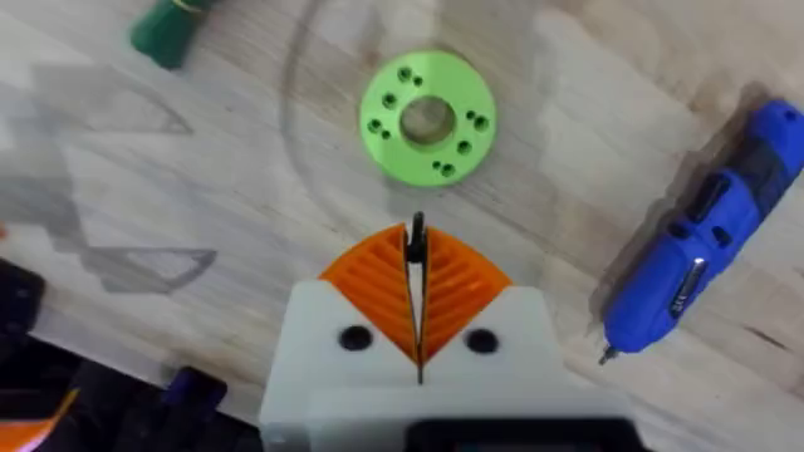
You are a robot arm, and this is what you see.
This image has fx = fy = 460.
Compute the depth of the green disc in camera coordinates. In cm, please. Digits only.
28.4
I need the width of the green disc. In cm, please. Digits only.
8.7
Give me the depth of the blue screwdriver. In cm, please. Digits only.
31.9
